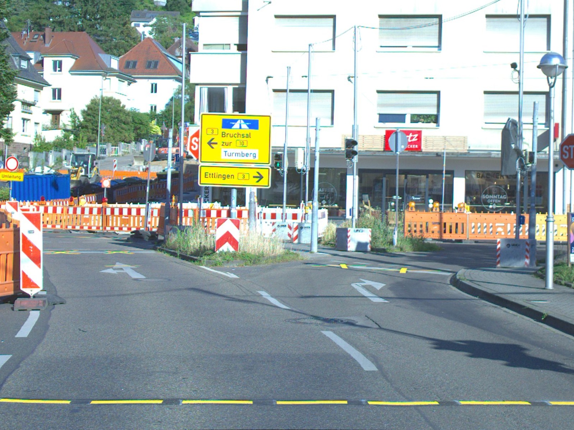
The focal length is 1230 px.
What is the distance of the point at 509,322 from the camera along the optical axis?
1538 cm

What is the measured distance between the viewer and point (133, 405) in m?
8.94

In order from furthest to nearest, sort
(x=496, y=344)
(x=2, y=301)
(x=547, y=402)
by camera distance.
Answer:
(x=2, y=301) > (x=496, y=344) > (x=547, y=402)

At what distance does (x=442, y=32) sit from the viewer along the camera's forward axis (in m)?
48.6

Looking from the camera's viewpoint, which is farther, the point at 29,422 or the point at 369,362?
the point at 369,362

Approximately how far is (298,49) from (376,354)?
3852 cm

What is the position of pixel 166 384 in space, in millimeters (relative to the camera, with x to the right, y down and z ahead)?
(-977, 1369, 9964)

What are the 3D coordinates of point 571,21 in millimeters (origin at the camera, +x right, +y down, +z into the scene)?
(10996, -7420, 47548)

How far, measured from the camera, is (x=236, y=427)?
8113 millimetres

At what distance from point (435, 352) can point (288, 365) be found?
1.78 meters

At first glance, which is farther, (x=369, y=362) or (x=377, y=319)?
(x=377, y=319)

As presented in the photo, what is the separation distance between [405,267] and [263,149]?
4715 millimetres

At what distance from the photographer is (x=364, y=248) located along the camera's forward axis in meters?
32.7

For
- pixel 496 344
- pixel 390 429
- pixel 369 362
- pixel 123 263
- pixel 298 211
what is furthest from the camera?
pixel 298 211

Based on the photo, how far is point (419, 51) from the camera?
48.6 meters

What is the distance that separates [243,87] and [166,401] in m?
42.1

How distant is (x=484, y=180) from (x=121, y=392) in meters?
44.4

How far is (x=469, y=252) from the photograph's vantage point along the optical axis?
3395 cm

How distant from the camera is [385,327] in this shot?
14.7 metres

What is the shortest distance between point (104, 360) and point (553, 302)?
27.2 ft

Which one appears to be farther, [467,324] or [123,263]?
[123,263]

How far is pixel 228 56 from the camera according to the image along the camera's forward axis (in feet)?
166

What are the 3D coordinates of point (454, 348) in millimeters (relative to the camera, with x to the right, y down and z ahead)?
(1682, 1336, 12366)
